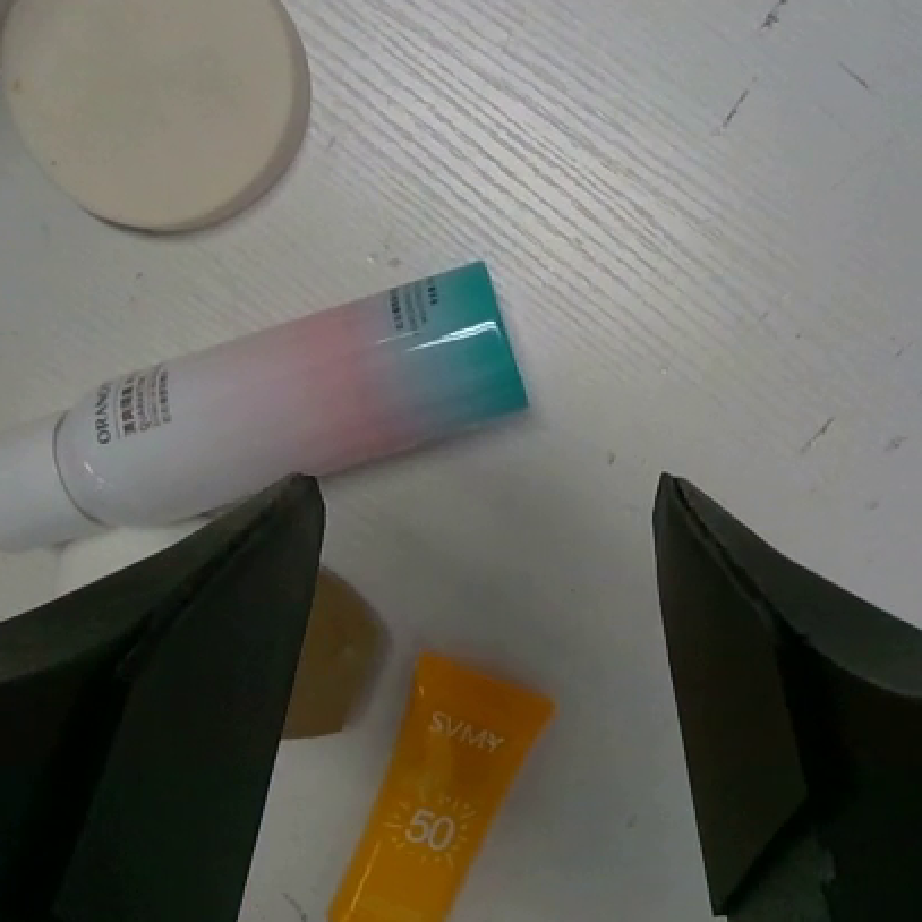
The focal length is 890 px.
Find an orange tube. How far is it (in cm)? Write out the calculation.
Position in the image: (470, 730)
Edge pixels: (382, 789), (489, 827)
Span in pixels = sqrt((489 - 382)**2 + (827 - 789)**2) = 114 px
Physical span ~ 3.5 cm
Distance = focal length * physical span / span in pixels = 890 * 3.5 / 114 = 27.3 cm
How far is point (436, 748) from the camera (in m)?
0.271
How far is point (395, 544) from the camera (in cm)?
28.1
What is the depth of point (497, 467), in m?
0.279
